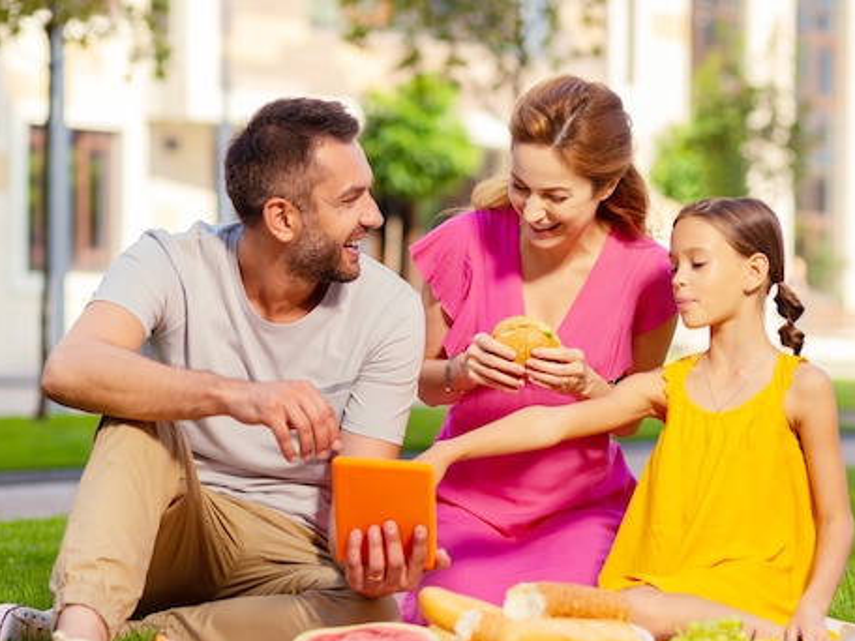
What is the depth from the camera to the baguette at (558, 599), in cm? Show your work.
Opposite edges: (504, 600), (626, 602)
Physical size across the line of sight ≈ 27.9 cm
Apparent size = √((626 − 504)² + (602 − 600)²) = 122 px
Focal length ≈ 1770 px
Depth = focal length × physical size / apparent size = 1770 × 27.9 / 122 = 404.8 cm
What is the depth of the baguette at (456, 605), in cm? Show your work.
Opposite edges: (423, 587), (499, 611)
Physical size across the line of sight ≈ 18.6 cm
Apparent size = √((499 − 423)² + (611 − 587)²) = 80 px
Depth = focal length × physical size / apparent size = 1770 × 18.6 / 80 = 411.5 cm
